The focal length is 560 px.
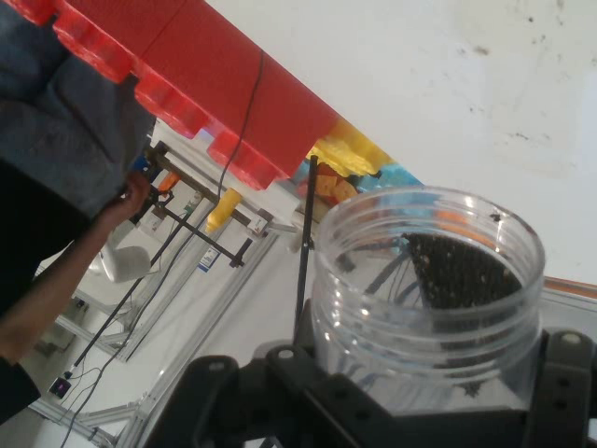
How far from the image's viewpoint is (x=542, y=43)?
0.361 m

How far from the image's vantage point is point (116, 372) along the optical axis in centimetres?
395.8

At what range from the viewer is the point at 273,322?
2.279 meters

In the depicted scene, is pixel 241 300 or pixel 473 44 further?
pixel 241 300

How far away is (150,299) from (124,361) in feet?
1.709

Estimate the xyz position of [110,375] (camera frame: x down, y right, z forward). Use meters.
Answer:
(1.093, -1.364, 4.068)

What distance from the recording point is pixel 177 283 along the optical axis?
3660 mm

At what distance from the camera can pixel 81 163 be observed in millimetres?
992

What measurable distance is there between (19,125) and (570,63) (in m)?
0.869

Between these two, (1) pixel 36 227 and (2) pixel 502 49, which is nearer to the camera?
(2) pixel 502 49

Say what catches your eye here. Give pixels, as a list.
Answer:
- jar (424, 281)

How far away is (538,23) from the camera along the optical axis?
1.142 ft

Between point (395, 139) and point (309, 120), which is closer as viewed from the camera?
point (395, 139)

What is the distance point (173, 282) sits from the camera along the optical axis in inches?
145.99

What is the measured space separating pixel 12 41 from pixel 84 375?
11.691 ft

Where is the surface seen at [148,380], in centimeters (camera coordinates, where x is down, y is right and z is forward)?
(92.5, -89.6, 333.8)

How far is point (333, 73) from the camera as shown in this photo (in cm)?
59.4

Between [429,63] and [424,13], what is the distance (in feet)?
0.197
